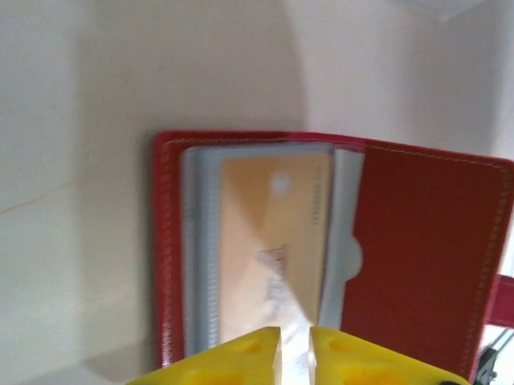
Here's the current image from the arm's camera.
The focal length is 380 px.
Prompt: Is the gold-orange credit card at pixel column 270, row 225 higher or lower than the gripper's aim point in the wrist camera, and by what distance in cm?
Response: 0.7 cm up

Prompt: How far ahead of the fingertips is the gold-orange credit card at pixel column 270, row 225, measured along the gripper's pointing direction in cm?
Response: 5.0 cm

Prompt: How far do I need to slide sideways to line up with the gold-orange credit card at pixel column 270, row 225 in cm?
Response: 0.8 cm left

